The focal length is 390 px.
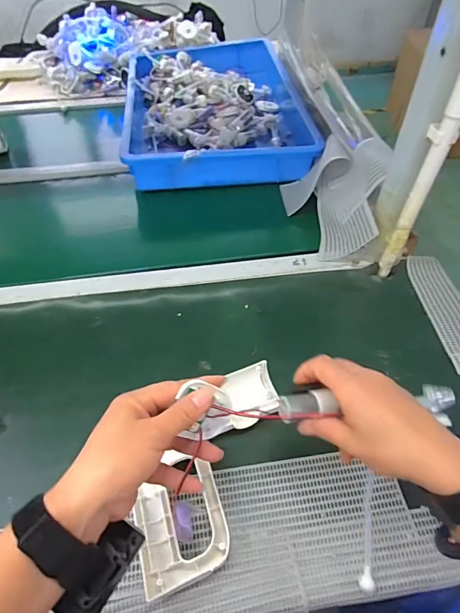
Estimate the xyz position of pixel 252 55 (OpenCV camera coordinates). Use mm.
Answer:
(58, -655, 1014)

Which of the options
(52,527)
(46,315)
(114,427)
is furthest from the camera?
(46,315)

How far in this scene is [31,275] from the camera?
1.398 metres

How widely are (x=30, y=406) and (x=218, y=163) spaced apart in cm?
50.9

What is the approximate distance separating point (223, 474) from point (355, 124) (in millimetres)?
665

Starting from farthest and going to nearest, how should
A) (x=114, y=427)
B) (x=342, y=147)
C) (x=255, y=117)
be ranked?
(x=255, y=117) > (x=342, y=147) > (x=114, y=427)

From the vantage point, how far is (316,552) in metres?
0.383

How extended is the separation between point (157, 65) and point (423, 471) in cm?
107.8

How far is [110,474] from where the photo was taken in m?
0.253

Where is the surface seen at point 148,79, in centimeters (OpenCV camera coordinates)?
(-20.7, -57.6, 98.8)

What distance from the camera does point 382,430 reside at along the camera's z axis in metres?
0.290

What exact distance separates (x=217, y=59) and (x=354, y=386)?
1002mm

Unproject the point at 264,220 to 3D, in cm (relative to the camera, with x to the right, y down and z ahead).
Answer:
(7.4, -18.3, 82.7)

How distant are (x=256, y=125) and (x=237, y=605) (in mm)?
852

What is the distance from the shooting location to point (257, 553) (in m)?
0.388

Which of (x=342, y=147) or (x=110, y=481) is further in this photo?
(x=342, y=147)

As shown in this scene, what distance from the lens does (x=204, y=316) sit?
1.840ft

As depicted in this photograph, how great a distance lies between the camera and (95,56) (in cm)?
106.0

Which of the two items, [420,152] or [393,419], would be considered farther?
[420,152]

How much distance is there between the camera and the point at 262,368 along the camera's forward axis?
491 mm

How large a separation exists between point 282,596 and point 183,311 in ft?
1.162

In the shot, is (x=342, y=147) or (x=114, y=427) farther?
(x=342, y=147)

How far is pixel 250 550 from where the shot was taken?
15.35 inches
